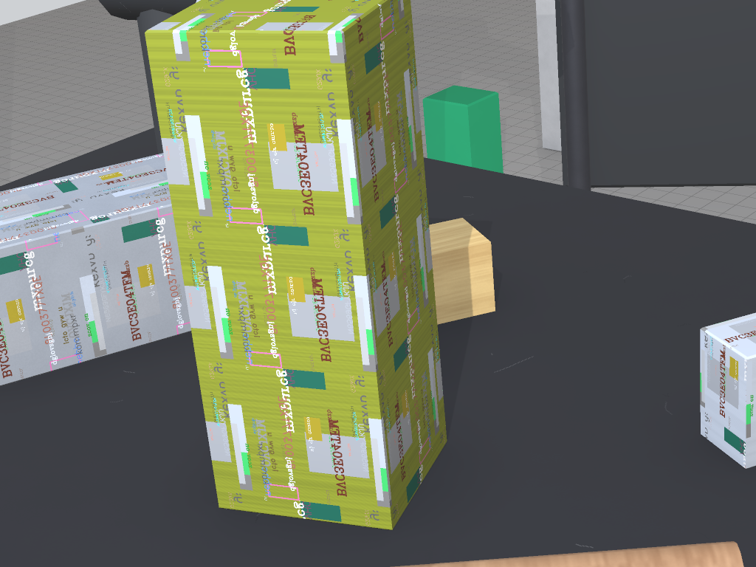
Which of the box at pixel <304, 250> or the point at <694, 344> is the shorter distance from the camera? Answer in a sentence. -> The box at pixel <304, 250> is in front.
From the camera, how far is the point at <433, 32>? A rough figure will do. Tell me briefly. -> Depth: 482 cm.
Along the viewing direction, how far away is the point at <663, 94>? A rough figure will do. Tell me briefly. -> About 176 cm.
